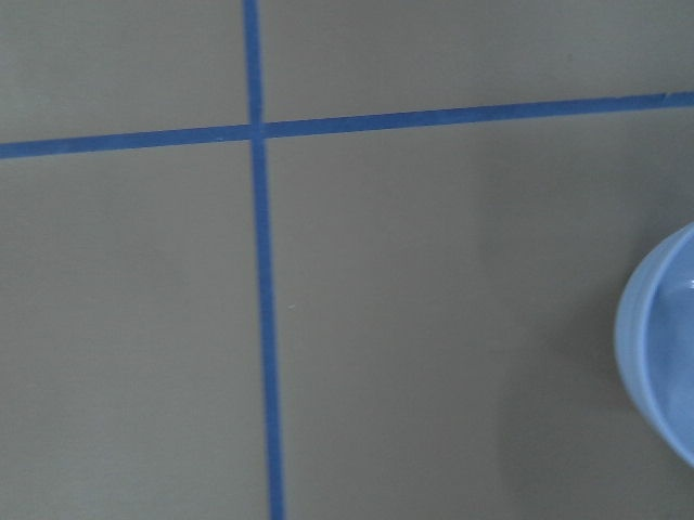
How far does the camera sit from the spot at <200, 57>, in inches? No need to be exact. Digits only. 13
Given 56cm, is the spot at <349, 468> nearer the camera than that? yep
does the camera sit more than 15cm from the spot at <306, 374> yep
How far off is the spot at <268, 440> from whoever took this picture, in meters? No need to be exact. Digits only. 0.32
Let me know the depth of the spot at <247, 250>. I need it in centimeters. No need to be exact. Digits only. 32
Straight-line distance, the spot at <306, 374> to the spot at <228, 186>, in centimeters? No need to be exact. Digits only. 13
